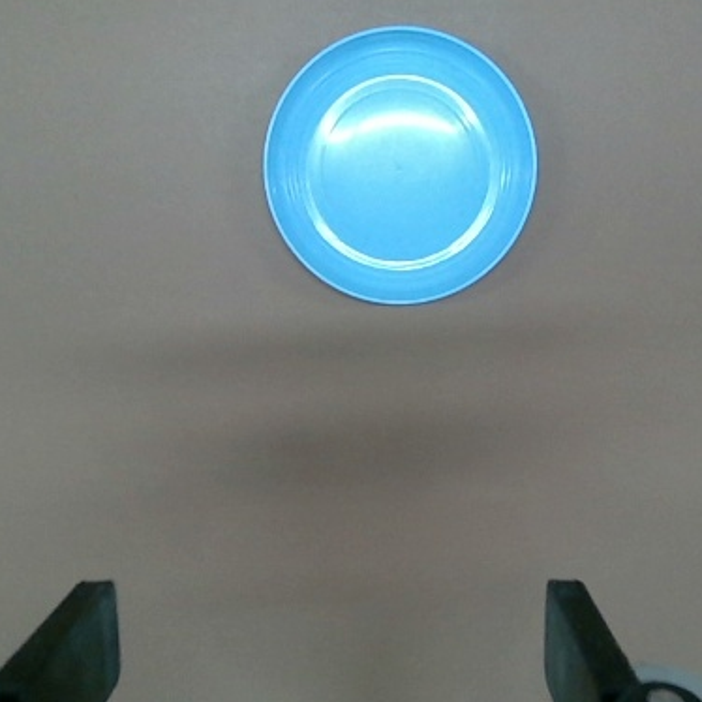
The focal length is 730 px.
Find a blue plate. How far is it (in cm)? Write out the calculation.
Location: (400, 143)
Opposite edges: (400, 27), (400, 303)
Span in the image = 303 - 27 = 276 px
True span ≈ 19.8 cm
Depth = focal length × true span / span in the image = 730 × 19.8 / 276 = 52.4 cm
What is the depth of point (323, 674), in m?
0.625
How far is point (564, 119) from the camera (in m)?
0.543
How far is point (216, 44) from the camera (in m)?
0.527
